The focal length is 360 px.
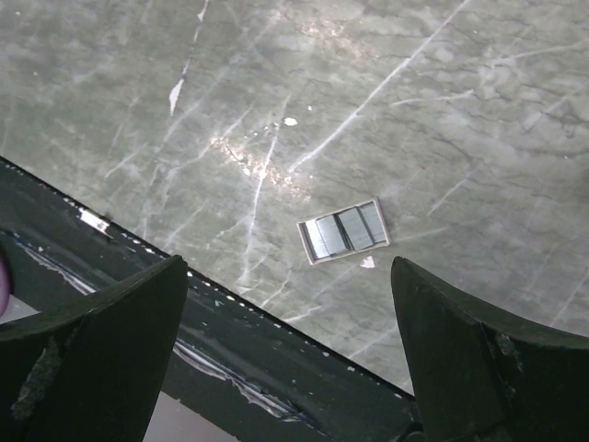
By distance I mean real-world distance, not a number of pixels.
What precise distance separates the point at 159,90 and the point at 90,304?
0.678 ft

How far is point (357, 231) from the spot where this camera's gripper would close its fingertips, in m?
0.100

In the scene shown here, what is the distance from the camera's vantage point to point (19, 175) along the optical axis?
310 mm

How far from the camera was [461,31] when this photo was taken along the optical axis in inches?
7.90

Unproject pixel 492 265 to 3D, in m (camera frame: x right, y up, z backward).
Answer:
(0.118, -0.029, -0.223)

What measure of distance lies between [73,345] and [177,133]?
0.210 metres

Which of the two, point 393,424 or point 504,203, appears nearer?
point 504,203

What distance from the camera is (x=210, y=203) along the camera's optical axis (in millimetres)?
267

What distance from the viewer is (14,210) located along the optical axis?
318 millimetres

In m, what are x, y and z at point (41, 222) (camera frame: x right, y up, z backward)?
(-0.226, -0.003, -0.312)

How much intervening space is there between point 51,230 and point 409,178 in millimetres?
299

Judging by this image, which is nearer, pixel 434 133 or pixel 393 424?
pixel 434 133

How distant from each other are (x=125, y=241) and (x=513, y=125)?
0.287 meters

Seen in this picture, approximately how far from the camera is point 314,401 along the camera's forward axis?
0.276 metres

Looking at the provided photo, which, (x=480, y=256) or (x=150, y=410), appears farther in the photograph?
(x=480, y=256)

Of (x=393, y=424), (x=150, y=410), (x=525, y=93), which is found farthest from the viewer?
(x=393, y=424)

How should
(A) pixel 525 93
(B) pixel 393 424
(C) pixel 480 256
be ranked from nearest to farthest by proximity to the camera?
(A) pixel 525 93, (C) pixel 480 256, (B) pixel 393 424

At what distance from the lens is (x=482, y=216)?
0.218 meters

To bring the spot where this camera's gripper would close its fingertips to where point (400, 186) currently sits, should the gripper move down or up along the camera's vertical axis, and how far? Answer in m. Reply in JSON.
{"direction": "up", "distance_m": 0.039}

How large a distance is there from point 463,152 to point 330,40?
10.4cm

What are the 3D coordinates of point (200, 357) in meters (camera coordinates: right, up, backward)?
(-0.083, -0.113, -0.294)

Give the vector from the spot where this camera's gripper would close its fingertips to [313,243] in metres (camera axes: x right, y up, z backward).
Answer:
(0.014, 0.002, -0.099)

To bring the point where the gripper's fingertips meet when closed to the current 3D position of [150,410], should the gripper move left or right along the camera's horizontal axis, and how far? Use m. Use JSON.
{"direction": "left", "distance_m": 0.043}

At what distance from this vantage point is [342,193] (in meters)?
0.238

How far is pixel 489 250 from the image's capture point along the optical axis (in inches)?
8.71

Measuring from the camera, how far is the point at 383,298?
0.246 meters

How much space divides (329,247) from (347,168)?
5.4 centimetres
